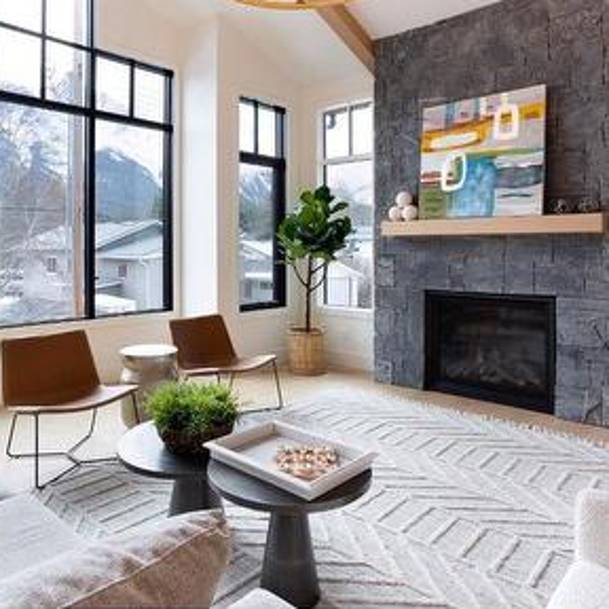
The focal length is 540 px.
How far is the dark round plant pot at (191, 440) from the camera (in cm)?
216.0
